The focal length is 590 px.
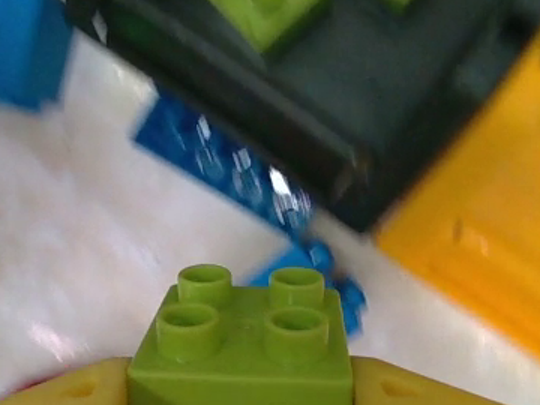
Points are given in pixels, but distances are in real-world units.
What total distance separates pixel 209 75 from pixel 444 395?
0.387 ft

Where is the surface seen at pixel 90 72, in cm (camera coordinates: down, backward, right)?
(-4.9, -21.7, -6.8)

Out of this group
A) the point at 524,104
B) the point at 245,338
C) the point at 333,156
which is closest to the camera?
the point at 245,338

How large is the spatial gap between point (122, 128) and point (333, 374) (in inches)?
6.14

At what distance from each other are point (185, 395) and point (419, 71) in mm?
150

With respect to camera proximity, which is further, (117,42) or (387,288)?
(387,288)

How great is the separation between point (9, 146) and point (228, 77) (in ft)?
0.343

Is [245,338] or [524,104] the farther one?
[524,104]

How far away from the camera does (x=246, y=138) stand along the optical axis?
6.98 inches

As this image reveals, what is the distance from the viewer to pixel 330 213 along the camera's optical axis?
17.4 cm

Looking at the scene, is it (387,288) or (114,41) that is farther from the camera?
(387,288)

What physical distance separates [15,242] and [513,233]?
6.98 inches

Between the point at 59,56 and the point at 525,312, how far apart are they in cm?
17.2

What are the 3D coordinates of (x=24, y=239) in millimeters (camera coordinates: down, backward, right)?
(14, -220, -94)

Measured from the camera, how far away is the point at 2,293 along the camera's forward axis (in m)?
0.222

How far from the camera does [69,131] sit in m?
0.218

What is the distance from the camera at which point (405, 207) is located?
15.5 cm

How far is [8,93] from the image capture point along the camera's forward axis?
189 mm

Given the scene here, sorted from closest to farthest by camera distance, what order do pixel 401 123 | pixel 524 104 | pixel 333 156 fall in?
pixel 524 104 < pixel 333 156 < pixel 401 123

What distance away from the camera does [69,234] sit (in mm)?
218

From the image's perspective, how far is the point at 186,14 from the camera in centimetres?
20.9

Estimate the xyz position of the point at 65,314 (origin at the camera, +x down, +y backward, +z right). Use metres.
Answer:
(0.042, -0.219, -0.077)

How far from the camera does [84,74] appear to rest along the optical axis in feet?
0.713
